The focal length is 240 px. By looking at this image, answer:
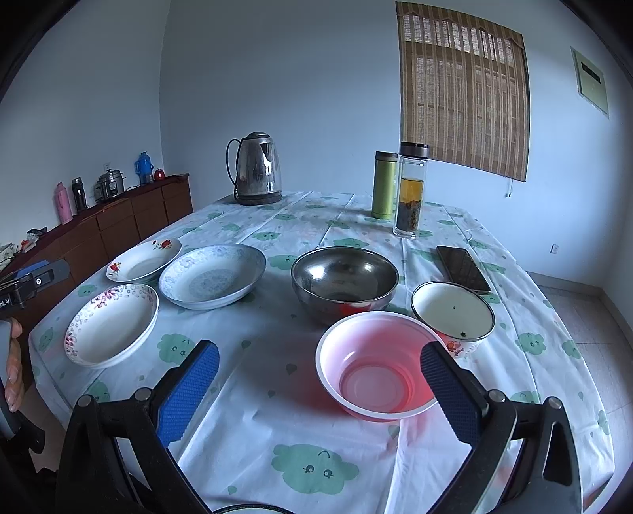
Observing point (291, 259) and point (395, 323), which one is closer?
point (395, 323)

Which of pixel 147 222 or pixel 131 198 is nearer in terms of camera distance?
pixel 131 198

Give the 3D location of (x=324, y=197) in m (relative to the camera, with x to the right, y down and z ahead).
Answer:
(0.020, -0.265, 0.838)

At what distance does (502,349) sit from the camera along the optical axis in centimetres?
23.6

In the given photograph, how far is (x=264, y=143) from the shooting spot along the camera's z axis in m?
0.698

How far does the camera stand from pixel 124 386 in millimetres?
185

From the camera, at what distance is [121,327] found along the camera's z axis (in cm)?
25.8

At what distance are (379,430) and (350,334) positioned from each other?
97 mm

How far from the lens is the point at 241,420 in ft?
0.590

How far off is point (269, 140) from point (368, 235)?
479 mm

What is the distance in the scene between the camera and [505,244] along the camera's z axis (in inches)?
67.61

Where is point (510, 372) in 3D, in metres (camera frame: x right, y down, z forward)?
(0.227, 0.120, 0.203)

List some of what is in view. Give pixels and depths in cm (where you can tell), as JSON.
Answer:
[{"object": "red plastic bowl", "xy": [380, 365], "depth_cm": 23.3}, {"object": "phone", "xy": [462, 269], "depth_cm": 39.8}, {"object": "small white enamel bowl", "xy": [453, 310], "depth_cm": 28.8}, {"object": "green flask", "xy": [384, 184], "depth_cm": 60.0}, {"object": "glass tea bottle", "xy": [412, 189]}, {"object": "steel bowl", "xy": [344, 282], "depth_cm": 32.4}]

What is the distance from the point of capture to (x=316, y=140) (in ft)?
5.858

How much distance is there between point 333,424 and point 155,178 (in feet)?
9.052

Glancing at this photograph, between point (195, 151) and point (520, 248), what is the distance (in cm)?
336.0

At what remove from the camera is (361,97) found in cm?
151.2

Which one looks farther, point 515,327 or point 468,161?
point 468,161
